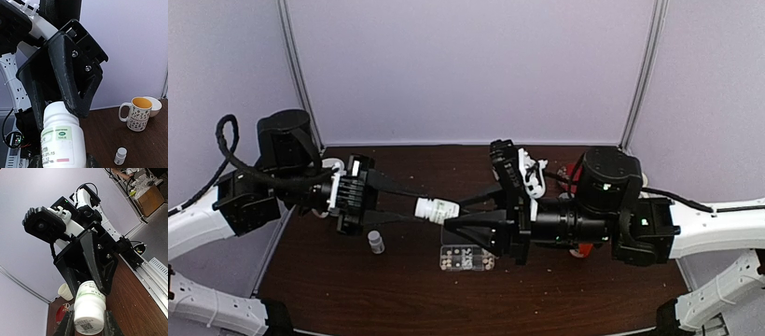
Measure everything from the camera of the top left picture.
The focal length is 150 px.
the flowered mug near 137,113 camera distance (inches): 22.0
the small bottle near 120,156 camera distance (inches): 17.2
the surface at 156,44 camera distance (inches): 29.3
